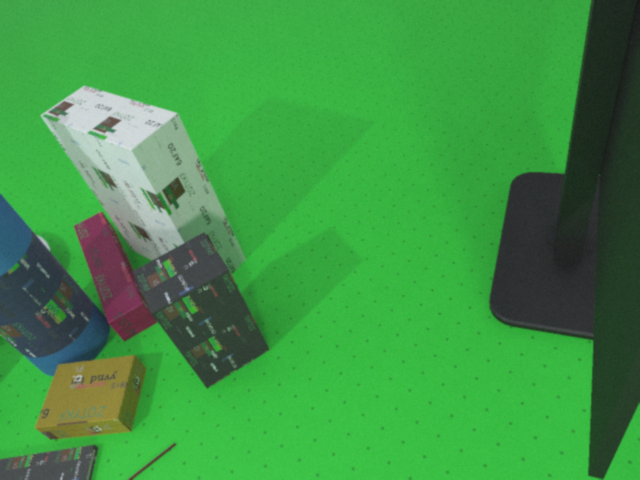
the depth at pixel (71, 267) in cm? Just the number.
71.1

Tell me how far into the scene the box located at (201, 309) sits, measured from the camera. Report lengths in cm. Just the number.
47.4

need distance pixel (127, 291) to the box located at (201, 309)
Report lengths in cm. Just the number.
17.1

